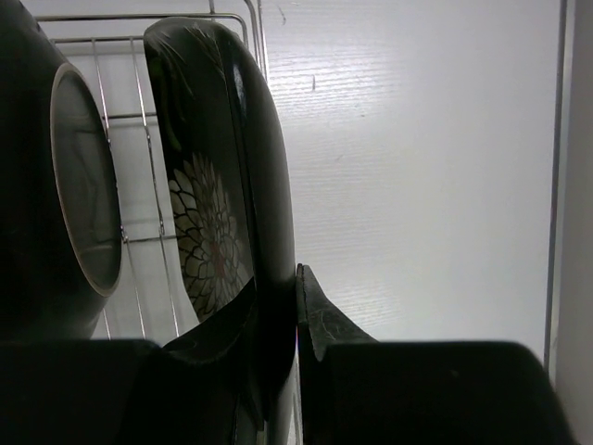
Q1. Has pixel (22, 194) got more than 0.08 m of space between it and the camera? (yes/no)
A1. yes

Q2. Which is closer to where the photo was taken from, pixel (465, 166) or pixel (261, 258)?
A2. pixel (261, 258)

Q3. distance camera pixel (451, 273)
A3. 0.420 m

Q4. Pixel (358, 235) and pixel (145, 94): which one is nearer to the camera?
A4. pixel (145, 94)

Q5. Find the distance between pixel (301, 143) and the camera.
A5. 0.363 m

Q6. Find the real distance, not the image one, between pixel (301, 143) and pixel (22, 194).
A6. 0.254 m

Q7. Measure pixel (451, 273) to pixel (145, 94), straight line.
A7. 0.371 m

